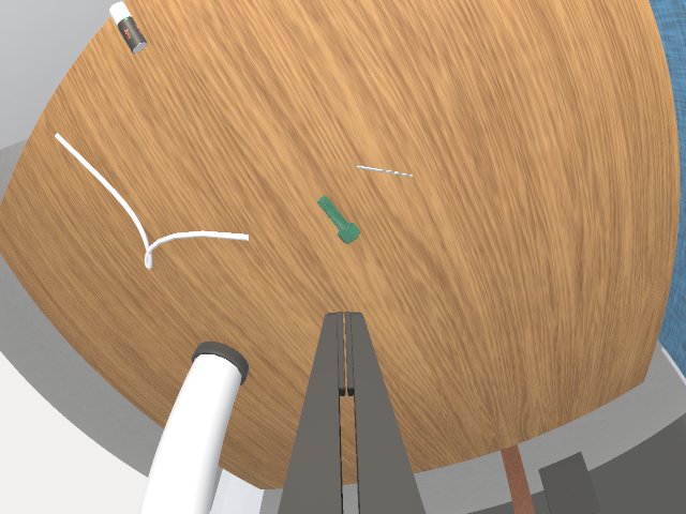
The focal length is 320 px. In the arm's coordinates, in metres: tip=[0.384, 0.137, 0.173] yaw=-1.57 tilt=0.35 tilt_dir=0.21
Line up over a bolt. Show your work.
Bolt: at (340, 221)
Where the gripper would land: (354, 182)
Error right in the image ≈ -0.015 m
Error up in the image ≈ -0.035 m
Image right, in the arm's axes = (cos(yaw), sin(yaw)) = (cos(-1.57), sin(-1.57)) = (0.001, -1.000)
Image up, in the arm's axes = (-sin(yaw), cos(yaw)) = (1.000, 0.001)
Move = error right × image right + error up × image up = -0.015 × (0.001, -1.000) + (-0.035) × (1.000, 0.001) = (-0.035, 0.015) m
New position = tip + move = (0.384, 0.137) + (-0.035, 0.015) = (0.349, 0.152) m
Distance to move = √((-0.035)² + 0.015²) = 0.038 m
Lined up before moving (within 0.02 m)? 0.038 ≥ 0.02, so no
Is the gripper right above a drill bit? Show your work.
Drill bit: at (382, 170)
Where the gripper would land: (354, 182)
Error right in the image ≈ 0.025 m
Error up in the image ≈ 0.012 m
Image right, in the arm's axes = (cos(yaw), sin(yaw)) = (cos(-1.57), sin(-1.57)) = (0.001, -1.000)
Image up, in the arm's axes = (-sin(yaw), cos(yaw)) = (1.000, 0.001)
Move = error right × image right + error up × image up = 0.025 × (0.001, -1.000) + 0.012 × (1.000, 0.001) = (0.012, -0.025) m
New position = tip + move = (0.384, 0.137) + (0.012, -0.025) = (0.396, 0.112) m
Distance to move = √(0.012² + (-0.025)²) = 0.028 m
Lined up (within 0.02 m)? 0.028 ≥ 0.02, so no
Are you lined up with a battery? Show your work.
Battery: at (128, 27)
Where the gripper would land: (354, 182)
Error right in the image ≈ -0.218 m
Error up in the image ≈ 0.188 m
Image right, in the arm's axes = (cos(yaw), sin(yaw)) = (cos(-1.57), sin(-1.57)) = (0.001, -1.000)
Image up, in the arm's axes = (-sin(yaw), cos(yaw)) = (1.000, 0.001)
Move = error right × image right + error up × image up = -0.218 × (0.001, -1.000) + 0.188 × (1.000, 0.001) = (0.188, 0.218) m
New position = tip + move = (0.384, 0.137) + (0.188, 0.218) = (0.572, 0.355) m
Distance to move = √(0.188² + 0.218²) = 0.288 m
Lined up (within 0.02 m)? 0.288 ≥ 0.02, so no
